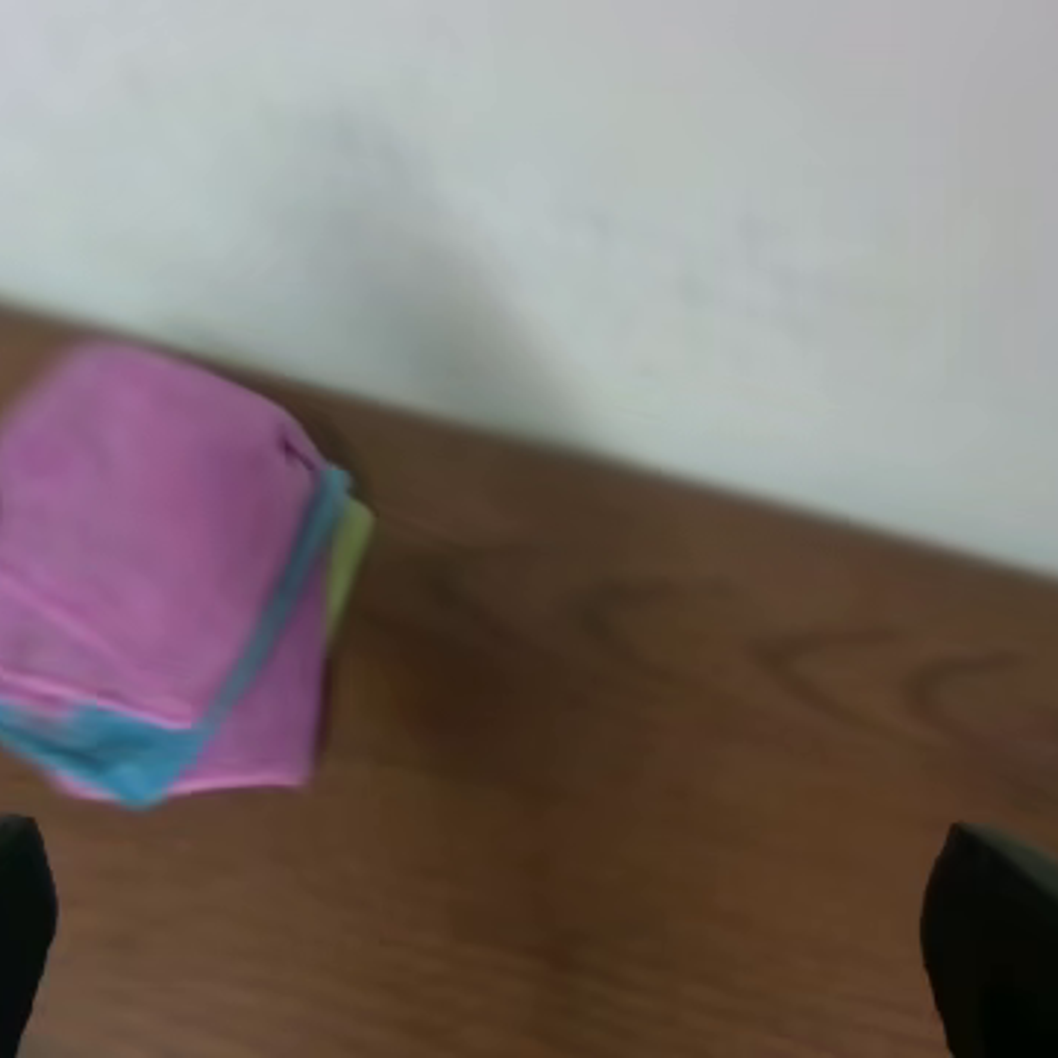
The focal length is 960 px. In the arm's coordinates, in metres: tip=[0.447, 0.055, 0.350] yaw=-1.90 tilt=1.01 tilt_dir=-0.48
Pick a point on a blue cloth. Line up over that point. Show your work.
Blue cloth: pixel (92, 745)
Spot straight below the gripper: (267, 1041)
Error right in the image ≈ -0.084 m
Error up in the image ≈ 0.101 m
Image right, in the arm's axes = (cos(yaw), sin(yaw)) = (cos(-1.90), sin(-1.90)) = (-0.323, -0.946)
Image up, in the arm's axes = (-sin(yaw), cos(yaw)) = (0.946, -0.323)
Move = error right · image right + error up · image up = -0.084 · (-0.323, -0.946) + 0.101 · (0.946, -0.323) = (0.123, 0.047) m
Goal = tip + move = (0.447, 0.055) + (0.123, 0.047) = (0.570, 0.102) m
Distance to move = √(0.123² + 0.047²) = 0.132 m
Already lined up (within 0.02 m)? 0.132 ≥ 0.02, so no
